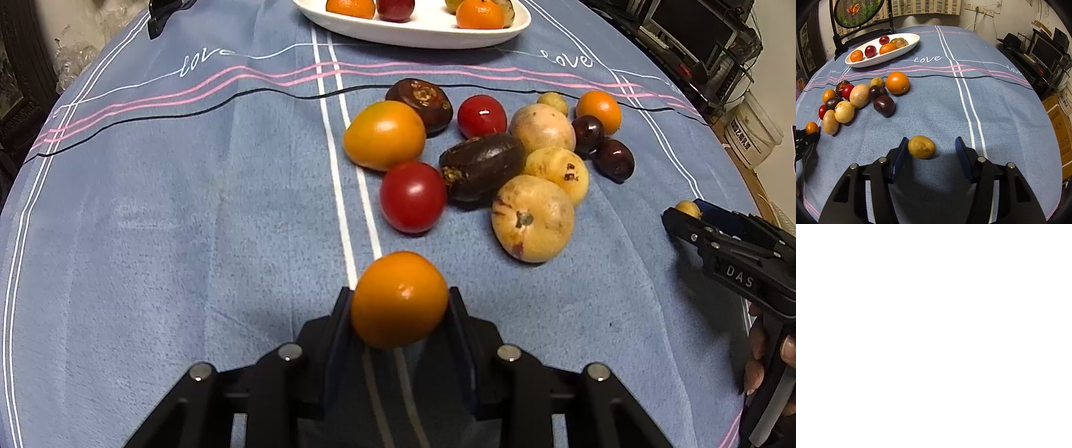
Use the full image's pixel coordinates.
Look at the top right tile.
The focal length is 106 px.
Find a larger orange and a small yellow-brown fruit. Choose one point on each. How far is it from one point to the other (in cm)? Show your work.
Larger orange: pixel (898, 83), depth ≈ 14.8 cm
Small yellow-brown fruit: pixel (922, 146), depth ≈ 9.8 cm
Difference in the image plane ≈ 8.7 cm
Depth difference = 14.8 - 9.8 = 5.0 cm
Total distance = √(difference in the image plane² + depth difference²) = √(8.7² + 5.0²) = 10.0 cm
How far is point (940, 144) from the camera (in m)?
0.119
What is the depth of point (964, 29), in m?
0.442
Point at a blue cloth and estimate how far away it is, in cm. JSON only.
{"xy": [934, 110], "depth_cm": 14.8}
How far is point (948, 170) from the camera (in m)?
0.102
